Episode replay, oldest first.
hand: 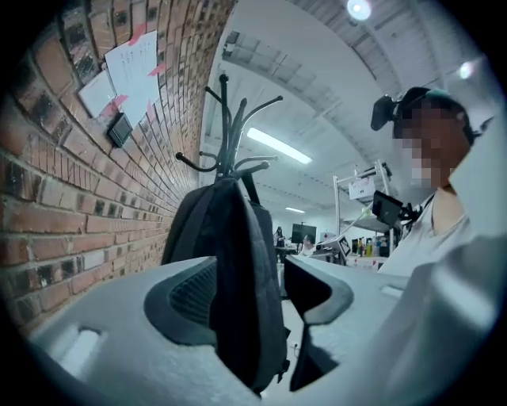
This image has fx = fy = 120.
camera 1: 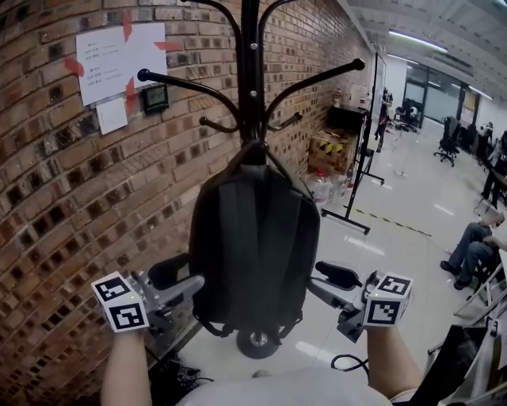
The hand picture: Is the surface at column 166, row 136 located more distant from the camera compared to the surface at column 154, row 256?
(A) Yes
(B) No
(B)
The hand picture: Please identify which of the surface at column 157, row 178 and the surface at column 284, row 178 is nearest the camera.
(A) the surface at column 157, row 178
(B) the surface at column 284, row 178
(A)
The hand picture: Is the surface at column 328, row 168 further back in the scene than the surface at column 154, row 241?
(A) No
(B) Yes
(B)
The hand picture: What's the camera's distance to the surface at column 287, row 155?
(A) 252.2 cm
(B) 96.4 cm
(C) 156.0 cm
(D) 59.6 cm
(A)
